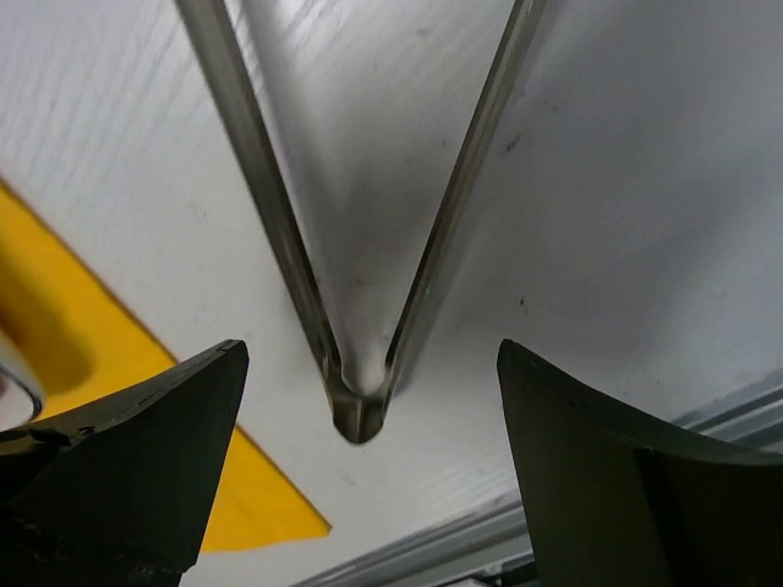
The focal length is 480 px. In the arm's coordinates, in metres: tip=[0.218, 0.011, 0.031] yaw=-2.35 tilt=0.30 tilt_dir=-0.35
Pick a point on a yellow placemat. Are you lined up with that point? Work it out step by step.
Yellow placemat: pixel (86, 347)
Going straight down, the gripper lands at: (383, 307)
Offset right in the picture ≈ -0.122 m
Offset up in the picture ≈ -0.028 m
Picture right, in the arm's axes = (cos(yaw), sin(yaw)) = (cos(-2.35), sin(-2.35)) = (-0.703, -0.711)
Picture up, in the arm's axes = (-sin(yaw), cos(yaw)) = (0.711, -0.703)
Move = offset right × picture right + offset up × picture up = -0.122 × (-0.703, -0.711) + (-0.028) × (0.711, -0.703) = (0.066, 0.106) m
Goal = tip + move = (0.218, 0.011) + (0.066, 0.106) = (0.284, 0.117) m
Distance to move = √(0.066² + 0.106²) = 0.125 m
Lined up (within 0.02 m)? 0.125 ≥ 0.02, so no
